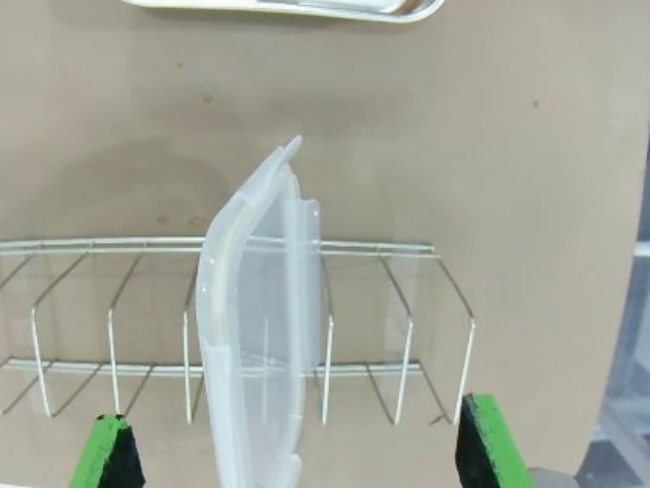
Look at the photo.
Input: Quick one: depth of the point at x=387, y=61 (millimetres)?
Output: 342 millimetres
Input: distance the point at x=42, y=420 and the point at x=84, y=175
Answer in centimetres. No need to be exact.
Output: 19 centimetres
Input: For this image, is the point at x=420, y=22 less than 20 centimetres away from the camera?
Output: no
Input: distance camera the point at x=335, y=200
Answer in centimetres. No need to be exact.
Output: 36 centimetres
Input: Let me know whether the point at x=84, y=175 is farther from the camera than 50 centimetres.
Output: no
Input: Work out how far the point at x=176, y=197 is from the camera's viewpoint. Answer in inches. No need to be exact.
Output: 14 inches
